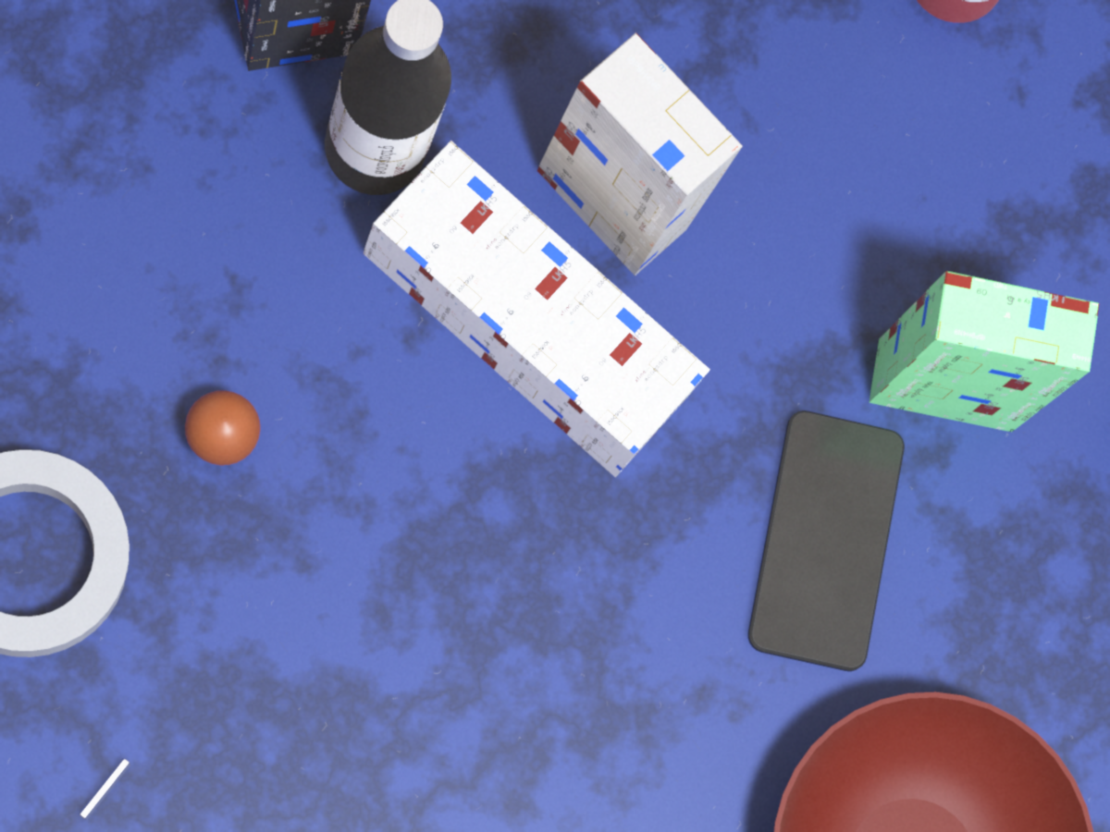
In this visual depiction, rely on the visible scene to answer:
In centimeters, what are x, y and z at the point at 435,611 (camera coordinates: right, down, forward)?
(-6.9, 11.2, 206.2)

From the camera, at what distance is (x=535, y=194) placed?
2123 mm

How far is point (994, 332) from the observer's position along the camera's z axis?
1.970 m

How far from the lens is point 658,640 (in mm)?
2077

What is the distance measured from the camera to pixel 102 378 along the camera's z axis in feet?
6.771

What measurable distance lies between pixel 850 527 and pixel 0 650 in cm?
49.6

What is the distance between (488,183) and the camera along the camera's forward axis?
204.7 centimetres

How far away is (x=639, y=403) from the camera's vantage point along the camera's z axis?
6.667ft

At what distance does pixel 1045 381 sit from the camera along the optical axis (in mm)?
2009

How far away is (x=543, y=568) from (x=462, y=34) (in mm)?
325

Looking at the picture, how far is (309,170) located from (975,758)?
0.517 metres

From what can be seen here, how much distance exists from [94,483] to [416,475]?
187 mm

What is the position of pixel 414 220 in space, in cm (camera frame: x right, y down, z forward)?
(-8.0, -11.1, 203.6)

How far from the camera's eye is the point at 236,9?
6.946 ft
